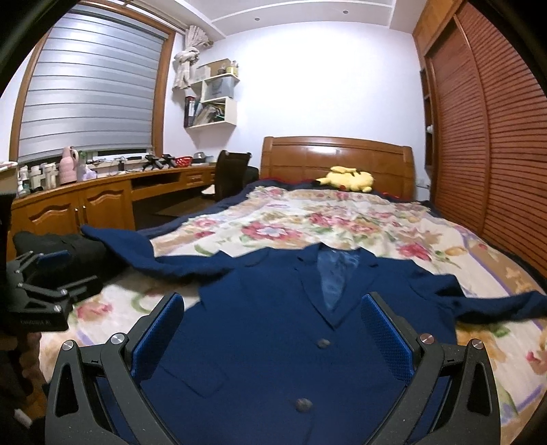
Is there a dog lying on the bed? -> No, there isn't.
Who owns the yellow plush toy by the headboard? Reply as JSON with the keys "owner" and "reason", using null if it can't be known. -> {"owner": null, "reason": "A photo can't show who owns the toy."}
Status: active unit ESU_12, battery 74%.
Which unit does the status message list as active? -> The active unit is ESU_12.
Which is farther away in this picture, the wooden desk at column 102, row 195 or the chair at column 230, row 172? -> chair
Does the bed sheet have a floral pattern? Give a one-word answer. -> Yes
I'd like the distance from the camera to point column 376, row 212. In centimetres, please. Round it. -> 110
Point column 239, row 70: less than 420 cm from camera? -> Yep.
